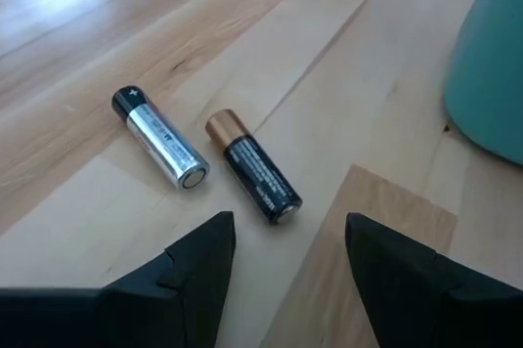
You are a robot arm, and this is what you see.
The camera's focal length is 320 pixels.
1. To aim at the silvery battery at column 181, row 161, where should the TCP go, across and up or down?
[A] right 1.5 in, then down 0.9 in
[B] right 1.5 in, then up 0.9 in
[C] left 1.5 in, then down 0.9 in
[D] left 1.5 in, then up 0.9 in
[D]
2. Along the approach axis only, how far from the fingertips to the silvery battery at column 181, row 161? [inches]
0.4 in
3. Is the dark copper-ended battery at column 265, row 183 at a distance of less than 1.4 in from the tips of the gripper fingers?
[A] No
[B] Yes
[B]
